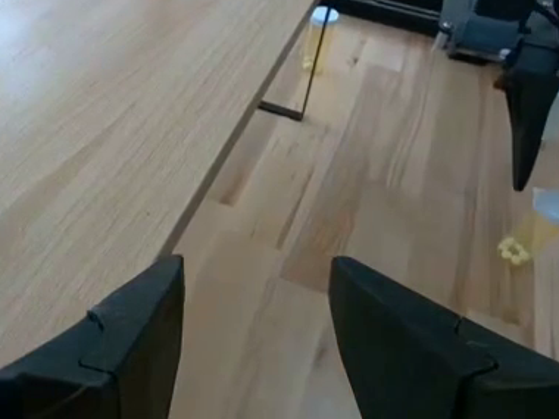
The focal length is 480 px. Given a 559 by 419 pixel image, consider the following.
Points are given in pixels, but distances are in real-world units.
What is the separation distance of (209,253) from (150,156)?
0.513ft

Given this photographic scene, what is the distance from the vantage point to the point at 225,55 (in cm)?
25.0

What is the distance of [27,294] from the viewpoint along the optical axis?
0.497ft

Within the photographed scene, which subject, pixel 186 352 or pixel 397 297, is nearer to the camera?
pixel 397 297

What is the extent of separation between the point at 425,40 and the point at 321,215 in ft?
0.980

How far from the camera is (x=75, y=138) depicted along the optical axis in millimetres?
198

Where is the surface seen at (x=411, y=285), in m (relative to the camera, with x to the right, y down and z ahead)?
(0.092, 0.054, 0.352)

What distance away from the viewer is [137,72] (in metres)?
0.232

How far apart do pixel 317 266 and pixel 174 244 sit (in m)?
0.185

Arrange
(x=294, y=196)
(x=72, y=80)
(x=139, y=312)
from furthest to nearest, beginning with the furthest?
(x=294, y=196), (x=72, y=80), (x=139, y=312)

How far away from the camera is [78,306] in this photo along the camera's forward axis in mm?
152

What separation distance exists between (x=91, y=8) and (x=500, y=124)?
0.388m

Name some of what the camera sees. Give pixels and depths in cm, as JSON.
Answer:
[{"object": "upright yellow bottle", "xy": [545, 228], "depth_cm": 34.0}]

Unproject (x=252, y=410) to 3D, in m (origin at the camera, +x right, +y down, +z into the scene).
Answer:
(-0.017, 0.119, 0.285)

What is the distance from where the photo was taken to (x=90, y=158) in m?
0.192

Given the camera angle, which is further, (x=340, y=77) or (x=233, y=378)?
(x=340, y=77)

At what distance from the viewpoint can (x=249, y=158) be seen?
1.343 feet

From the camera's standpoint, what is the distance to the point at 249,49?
0.840ft
